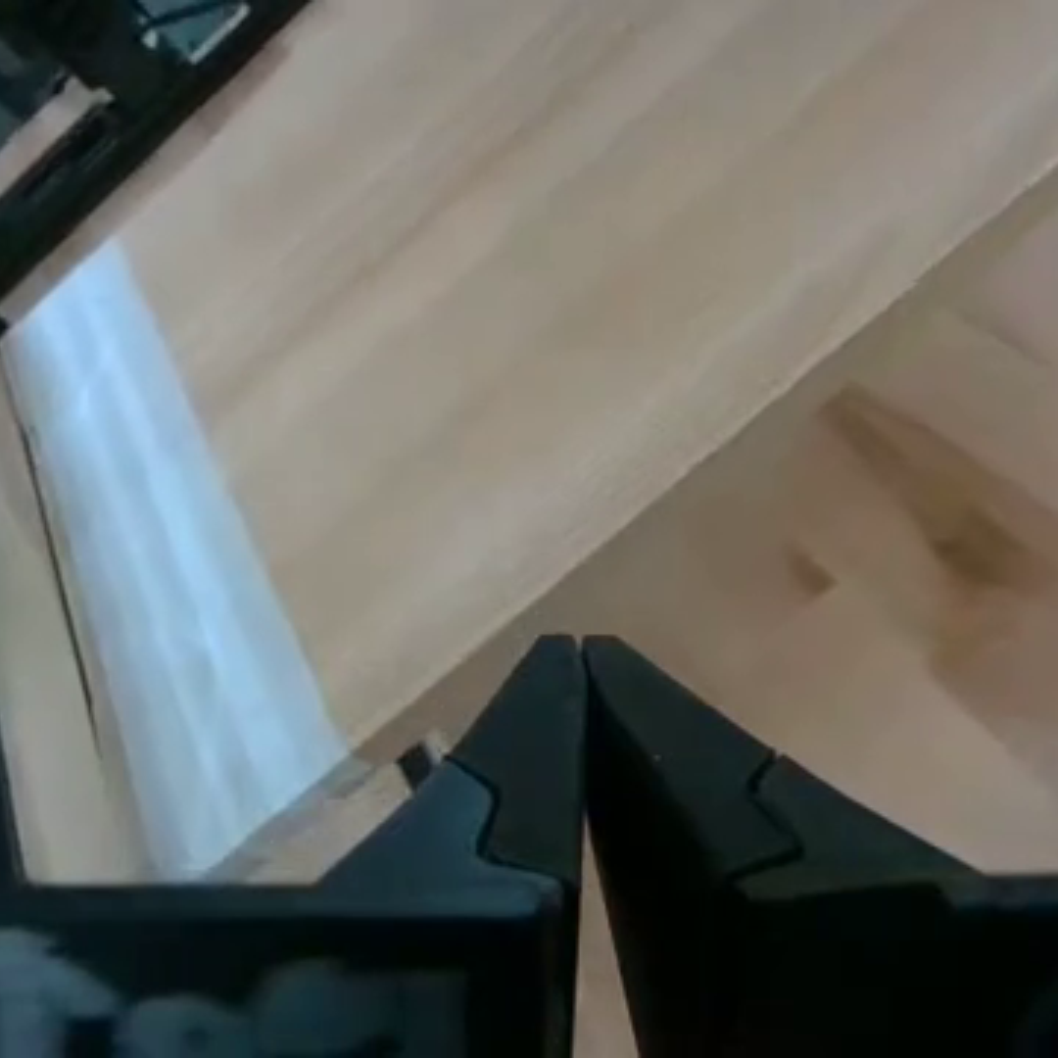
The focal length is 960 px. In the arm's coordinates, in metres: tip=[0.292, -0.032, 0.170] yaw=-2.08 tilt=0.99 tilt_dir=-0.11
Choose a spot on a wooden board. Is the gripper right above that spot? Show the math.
Wooden board: at (533, 236)
Spot straight below the gripper: (908, 902)
Gap right in the picture ~ -0.025 m
Gap up in the picture ~ 0.113 m
Picture right, in the arm's axes = (cos(yaw), sin(yaw)) = (cos(-2.08), sin(-2.08)) = (-0.487, -0.873)
Picture up, in the arm's axes = (-sin(yaw), cos(yaw)) = (0.873, -0.487)
Move = gap right * picture right + gap up * picture up = -0.025 * (-0.487, -0.873) + 0.113 * (0.873, -0.487) = (0.111, -0.033) m
Goal = tip + move = (0.292, -0.032) + (0.111, -0.033) = (0.403, -0.065) m
Distance to move = sqrt(0.111**2 + (-0.033)**2) = 0.116 m
Lined up (within 0.02 m)? 0.116 >= 0.02, so no
